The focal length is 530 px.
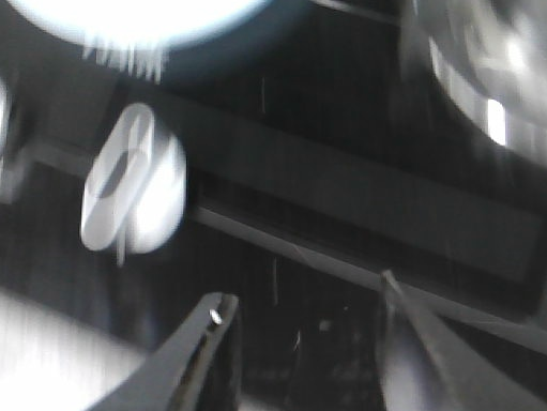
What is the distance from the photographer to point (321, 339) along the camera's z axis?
23.5cm

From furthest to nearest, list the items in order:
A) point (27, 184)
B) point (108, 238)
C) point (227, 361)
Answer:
point (27, 184)
point (108, 238)
point (227, 361)

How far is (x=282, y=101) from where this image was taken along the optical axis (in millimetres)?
260

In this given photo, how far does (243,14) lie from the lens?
27.2cm

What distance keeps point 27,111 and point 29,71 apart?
0.078 feet

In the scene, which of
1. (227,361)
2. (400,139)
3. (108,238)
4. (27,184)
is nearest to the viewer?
(227,361)

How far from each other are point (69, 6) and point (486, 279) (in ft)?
0.83

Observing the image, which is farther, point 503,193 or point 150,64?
point 150,64

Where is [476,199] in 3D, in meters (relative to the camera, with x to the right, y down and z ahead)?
(0.092, -0.003, 0.236)

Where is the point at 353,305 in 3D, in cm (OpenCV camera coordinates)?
(3.6, 4.4, 23.5)

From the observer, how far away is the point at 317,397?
0.756 ft

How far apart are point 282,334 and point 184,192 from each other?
8.0cm

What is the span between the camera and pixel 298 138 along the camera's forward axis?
0.836 ft

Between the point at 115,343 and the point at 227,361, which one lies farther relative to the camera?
the point at 115,343

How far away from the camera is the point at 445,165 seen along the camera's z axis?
0.24 m

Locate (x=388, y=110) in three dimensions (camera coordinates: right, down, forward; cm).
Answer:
(5.5, -4.6, 25.0)

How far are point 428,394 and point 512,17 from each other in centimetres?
20.1

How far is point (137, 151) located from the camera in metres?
0.24

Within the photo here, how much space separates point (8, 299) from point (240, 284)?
115mm

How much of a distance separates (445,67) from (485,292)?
104 millimetres

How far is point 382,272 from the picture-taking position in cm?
23.6

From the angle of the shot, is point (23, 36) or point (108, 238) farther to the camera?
point (23, 36)

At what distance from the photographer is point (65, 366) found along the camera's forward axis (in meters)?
0.25
